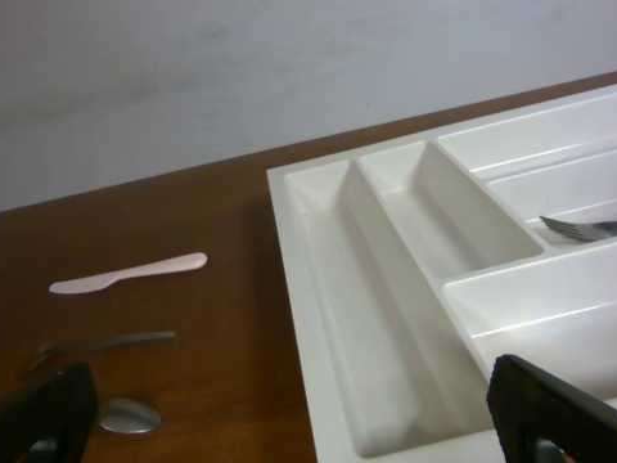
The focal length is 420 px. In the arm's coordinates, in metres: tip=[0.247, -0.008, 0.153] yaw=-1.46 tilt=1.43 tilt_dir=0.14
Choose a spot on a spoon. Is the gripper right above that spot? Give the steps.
Spoon: at (130, 417)
Going straight down, the gripper lands: below the picture
Error right in the picture ~ -0.144 m
Error up in the picture ~ 0.101 m
Picture right, in the arm's axes = (cos(yaw), sin(yaw)) = (cos(-1.46), sin(-1.46)) = (0.111, -0.994)
Picture up, in the arm's axes = (-sin(yaw), cos(yaw)) = (0.994, 0.111)
Move = error right * picture right + error up * picture up = -0.144 * (0.111, -0.994) + 0.101 * (0.994, 0.111) = (0.084, 0.154) m
New position = tip + move = (0.247, -0.008) + (0.084, 0.154) = (0.331, 0.146) m
Length of the move = sqrt(0.084**2 + 0.154**2) = 0.175 m
Lined up (within 0.02 m)? 0.175 >= 0.02, so no
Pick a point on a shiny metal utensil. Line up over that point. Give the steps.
Shiny metal utensil: at (584, 232)
Going straight down, the gripper lands: below the picture
Error right in the picture ~ 0.211 m
Error up in the picture ~ 0.222 m
Picture right, in the arm's axes = (cos(yaw), sin(yaw)) = (cos(-1.46), sin(-1.46)) = (0.111, -0.994)
Picture up, in the arm's axes = (-sin(yaw), cos(yaw)) = (0.994, 0.111)
Move = error right * picture right + error up * picture up = 0.211 * (0.111, -0.994) + 0.222 * (0.994, 0.111) = (0.244, -0.185) m
New position = tip + move = (0.247, -0.008) + (0.244, -0.185) = (0.491, -0.193) m
Length of the move = sqrt(0.244**2 + (-0.185)**2) = 0.306 m
Lined up already (within 0.02 m)? 0.306 >= 0.02, so no
